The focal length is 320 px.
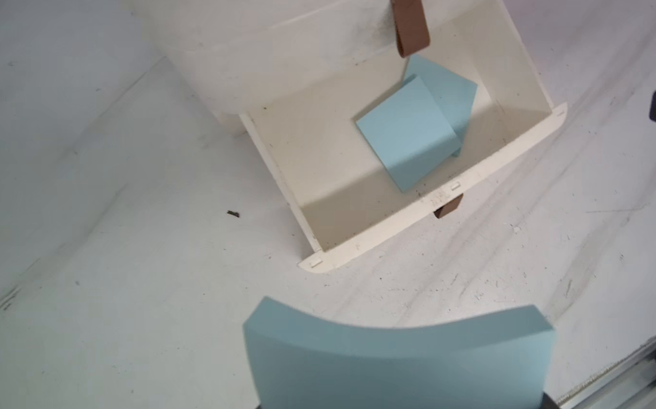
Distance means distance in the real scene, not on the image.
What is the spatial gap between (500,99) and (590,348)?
0.935 ft

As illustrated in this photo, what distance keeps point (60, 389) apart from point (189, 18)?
0.949ft

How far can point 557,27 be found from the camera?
34.6 cm

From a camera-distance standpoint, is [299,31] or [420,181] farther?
[420,181]

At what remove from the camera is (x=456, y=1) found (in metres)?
0.238

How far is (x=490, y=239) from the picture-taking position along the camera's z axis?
1.048 feet

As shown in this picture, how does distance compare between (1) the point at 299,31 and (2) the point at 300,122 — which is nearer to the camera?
(1) the point at 299,31

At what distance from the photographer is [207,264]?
0.306m

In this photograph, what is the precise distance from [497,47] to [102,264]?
0.387 m

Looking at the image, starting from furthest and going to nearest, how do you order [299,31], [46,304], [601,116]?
[601,116], [46,304], [299,31]

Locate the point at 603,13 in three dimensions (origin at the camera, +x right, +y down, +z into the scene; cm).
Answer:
(33.8, -22.4, 35.0)

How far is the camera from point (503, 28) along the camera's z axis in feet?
0.899

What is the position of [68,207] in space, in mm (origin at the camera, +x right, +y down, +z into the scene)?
(-199, 4, 308)

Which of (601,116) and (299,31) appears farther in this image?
(601,116)

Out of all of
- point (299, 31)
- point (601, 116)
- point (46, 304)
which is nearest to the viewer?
point (299, 31)

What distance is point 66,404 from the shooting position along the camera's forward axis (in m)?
0.293

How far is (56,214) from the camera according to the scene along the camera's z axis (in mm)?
307

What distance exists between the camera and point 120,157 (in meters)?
0.313

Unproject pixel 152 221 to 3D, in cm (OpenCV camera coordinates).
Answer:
(-14.1, 1.4, 30.9)

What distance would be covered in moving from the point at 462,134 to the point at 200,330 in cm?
29.8

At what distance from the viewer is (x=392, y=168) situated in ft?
1.005

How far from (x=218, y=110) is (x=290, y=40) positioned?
0.077m

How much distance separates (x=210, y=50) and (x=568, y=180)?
0.368 meters
